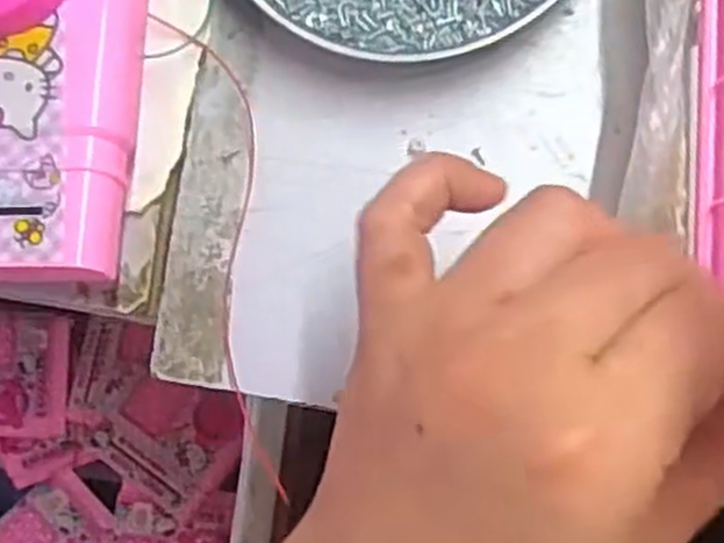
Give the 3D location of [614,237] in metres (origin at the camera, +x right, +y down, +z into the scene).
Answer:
(0.056, -0.007, 0.210)

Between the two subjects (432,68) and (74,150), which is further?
(432,68)

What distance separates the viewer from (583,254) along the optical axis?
208 mm

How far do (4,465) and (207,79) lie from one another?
0.77m

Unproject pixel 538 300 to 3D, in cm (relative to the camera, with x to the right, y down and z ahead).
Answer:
(3.8, 0.7, 19.9)

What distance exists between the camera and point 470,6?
30.8cm

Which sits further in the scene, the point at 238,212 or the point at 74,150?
the point at 238,212

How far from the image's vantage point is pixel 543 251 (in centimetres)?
20.9

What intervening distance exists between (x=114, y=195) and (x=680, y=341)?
0.564ft

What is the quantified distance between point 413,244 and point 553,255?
0.03 metres

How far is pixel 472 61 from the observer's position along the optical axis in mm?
322

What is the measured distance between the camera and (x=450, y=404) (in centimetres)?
18.7

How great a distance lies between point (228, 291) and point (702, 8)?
17.4 centimetres

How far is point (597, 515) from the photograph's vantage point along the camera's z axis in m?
0.17

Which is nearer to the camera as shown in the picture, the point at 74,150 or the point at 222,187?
the point at 74,150

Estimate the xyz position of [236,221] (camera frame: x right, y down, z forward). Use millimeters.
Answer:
(-45, -18, 324)

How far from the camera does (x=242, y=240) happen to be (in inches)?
12.71

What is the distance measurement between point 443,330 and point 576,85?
0.15m

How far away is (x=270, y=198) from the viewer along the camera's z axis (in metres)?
0.32

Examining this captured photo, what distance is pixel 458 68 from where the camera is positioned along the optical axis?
322mm

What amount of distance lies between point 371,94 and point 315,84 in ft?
0.07
